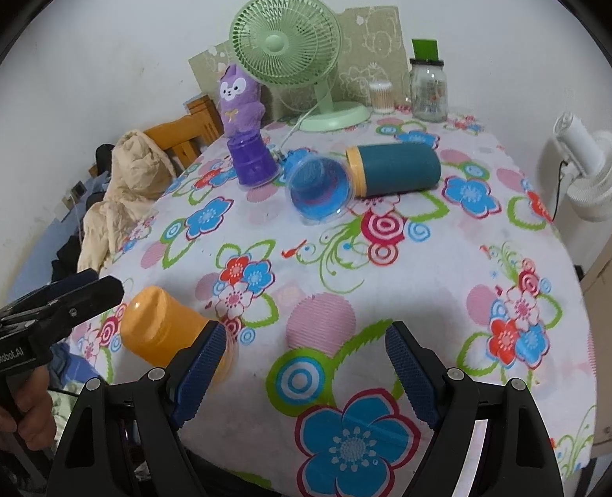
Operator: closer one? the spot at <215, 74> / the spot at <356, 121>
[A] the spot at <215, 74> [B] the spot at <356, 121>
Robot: B
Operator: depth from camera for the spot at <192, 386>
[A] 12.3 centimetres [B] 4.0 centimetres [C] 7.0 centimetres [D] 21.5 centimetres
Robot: C
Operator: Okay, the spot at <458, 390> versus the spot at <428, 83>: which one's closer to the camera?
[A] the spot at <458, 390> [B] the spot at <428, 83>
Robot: A
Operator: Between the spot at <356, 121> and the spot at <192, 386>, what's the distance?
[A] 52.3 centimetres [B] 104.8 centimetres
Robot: A
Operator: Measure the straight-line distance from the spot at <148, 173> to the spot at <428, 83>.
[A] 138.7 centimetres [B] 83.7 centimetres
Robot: B
